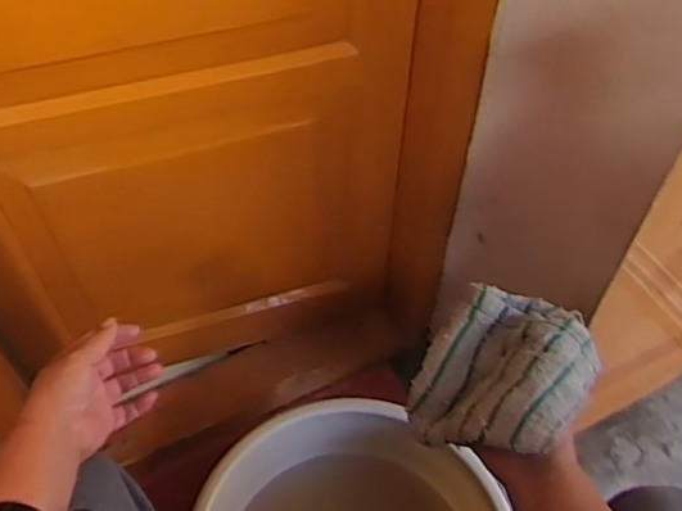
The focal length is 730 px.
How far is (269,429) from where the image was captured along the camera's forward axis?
2.907ft

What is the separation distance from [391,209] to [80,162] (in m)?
0.385

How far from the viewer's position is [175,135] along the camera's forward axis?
30.47 inches

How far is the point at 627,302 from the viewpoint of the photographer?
118.4cm

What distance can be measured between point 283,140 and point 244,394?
486 millimetres

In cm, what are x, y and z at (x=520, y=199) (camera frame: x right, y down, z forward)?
(19.4, -6.0, 79.4)

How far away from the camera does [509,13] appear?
0.676 m

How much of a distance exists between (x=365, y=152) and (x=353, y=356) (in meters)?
0.378

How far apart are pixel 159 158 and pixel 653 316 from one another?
2.689ft

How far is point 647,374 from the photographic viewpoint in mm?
1177

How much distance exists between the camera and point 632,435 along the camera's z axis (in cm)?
106.7

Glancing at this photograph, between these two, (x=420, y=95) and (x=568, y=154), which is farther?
(x=420, y=95)

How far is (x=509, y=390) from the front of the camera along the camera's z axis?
22.61 inches

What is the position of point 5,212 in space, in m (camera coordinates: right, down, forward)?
(-0.351, -0.045, 0.759)

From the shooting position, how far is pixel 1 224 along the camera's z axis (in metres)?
0.770

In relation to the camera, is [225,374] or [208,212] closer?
[208,212]

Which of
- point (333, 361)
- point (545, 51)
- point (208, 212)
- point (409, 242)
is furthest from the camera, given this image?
point (333, 361)

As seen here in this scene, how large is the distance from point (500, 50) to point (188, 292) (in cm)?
51.7

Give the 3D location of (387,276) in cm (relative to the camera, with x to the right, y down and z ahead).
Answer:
(6.5, 3.0, 103.4)

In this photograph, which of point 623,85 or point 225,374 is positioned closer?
point 623,85

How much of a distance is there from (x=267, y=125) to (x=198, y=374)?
0.470 metres

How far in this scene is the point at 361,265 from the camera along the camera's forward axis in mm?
1026

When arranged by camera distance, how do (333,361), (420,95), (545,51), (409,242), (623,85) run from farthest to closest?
(333,361)
(409,242)
(420,95)
(545,51)
(623,85)
